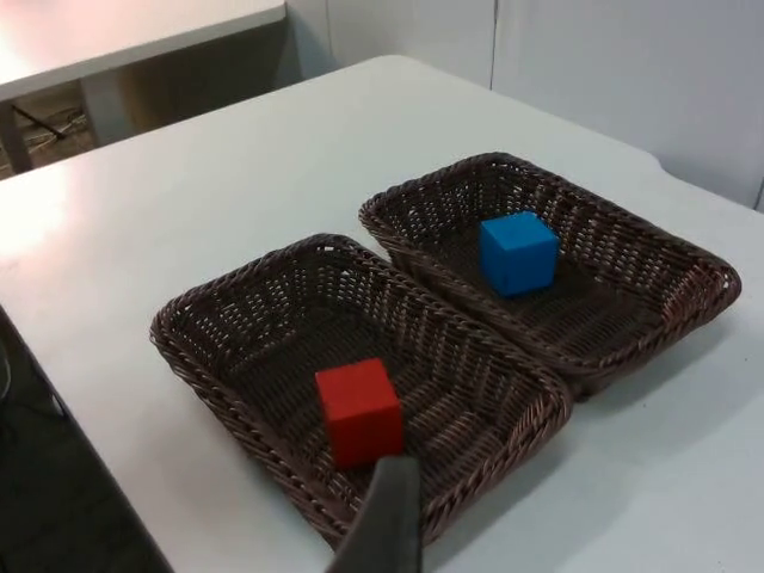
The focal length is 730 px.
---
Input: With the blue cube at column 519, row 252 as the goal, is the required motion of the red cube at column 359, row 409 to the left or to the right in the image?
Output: right
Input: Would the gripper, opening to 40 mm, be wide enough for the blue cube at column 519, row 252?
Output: nope
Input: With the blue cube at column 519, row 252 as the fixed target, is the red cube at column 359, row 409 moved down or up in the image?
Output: up
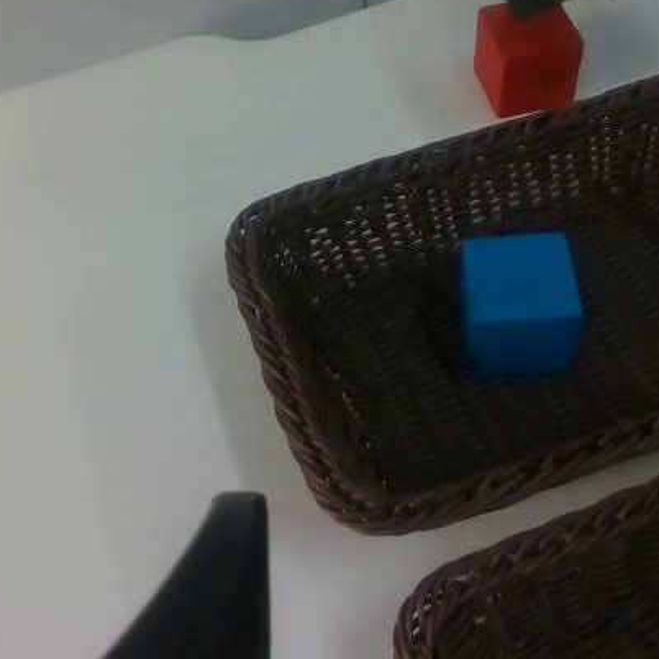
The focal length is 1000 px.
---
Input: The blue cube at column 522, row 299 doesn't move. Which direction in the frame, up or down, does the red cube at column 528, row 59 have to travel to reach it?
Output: down
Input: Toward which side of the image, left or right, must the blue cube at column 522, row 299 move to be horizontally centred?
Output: left
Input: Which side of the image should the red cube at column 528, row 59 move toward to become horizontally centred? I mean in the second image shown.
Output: left
